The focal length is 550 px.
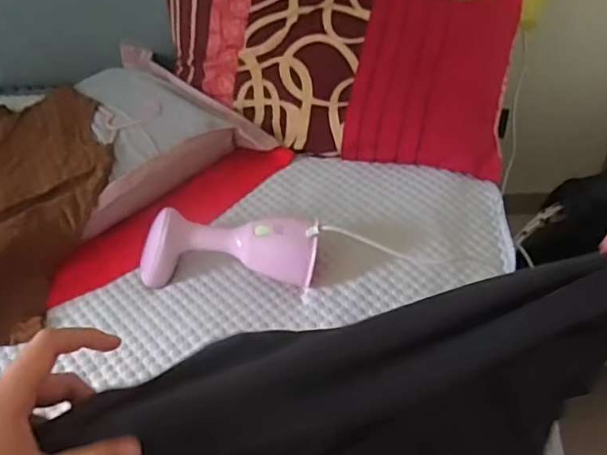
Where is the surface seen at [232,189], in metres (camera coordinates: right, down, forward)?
(-0.128, -0.061, 1.004)

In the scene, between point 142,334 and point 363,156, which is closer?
point 142,334

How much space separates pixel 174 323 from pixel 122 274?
0.149 meters

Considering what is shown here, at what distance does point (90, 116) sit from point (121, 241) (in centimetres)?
27.8

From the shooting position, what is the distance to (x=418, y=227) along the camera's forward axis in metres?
0.906

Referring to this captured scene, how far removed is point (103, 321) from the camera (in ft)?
2.675

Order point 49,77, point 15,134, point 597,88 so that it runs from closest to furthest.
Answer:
point 15,134 < point 597,88 < point 49,77

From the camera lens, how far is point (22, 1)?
132.0 cm

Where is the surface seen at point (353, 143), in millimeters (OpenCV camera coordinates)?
(89, -141, 1011)

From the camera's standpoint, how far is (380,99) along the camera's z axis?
0.987m

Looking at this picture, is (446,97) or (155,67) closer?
(446,97)

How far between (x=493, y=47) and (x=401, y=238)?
0.392 m

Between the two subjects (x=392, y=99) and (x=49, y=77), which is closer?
(x=392, y=99)

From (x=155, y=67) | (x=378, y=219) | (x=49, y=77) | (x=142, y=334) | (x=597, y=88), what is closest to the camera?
(x=142, y=334)

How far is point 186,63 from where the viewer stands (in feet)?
3.630

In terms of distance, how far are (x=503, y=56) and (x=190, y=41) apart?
0.571 meters

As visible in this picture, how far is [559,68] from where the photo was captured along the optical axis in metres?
1.328

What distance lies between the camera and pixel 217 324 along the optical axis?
2.588 feet

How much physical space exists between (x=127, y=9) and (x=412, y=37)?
73.6 cm

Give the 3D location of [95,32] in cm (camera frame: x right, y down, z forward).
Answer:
(-49.7, -45.3, 140.0)

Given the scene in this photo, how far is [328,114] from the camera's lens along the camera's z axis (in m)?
1.013

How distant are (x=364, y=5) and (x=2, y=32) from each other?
85.3cm

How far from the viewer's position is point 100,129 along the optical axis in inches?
39.83
